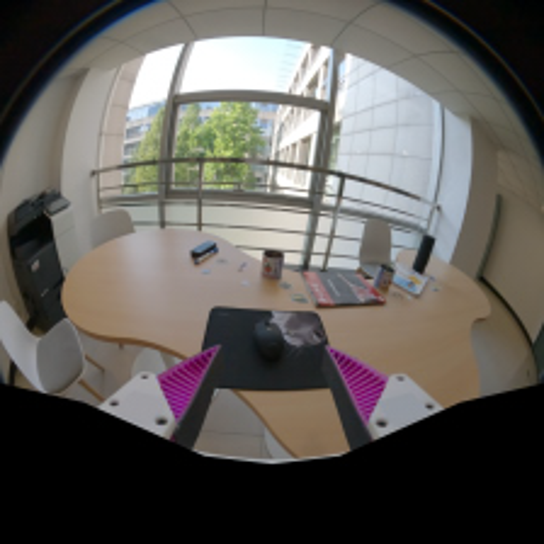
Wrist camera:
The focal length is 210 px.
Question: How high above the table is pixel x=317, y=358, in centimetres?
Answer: 0

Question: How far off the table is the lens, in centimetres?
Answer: 38

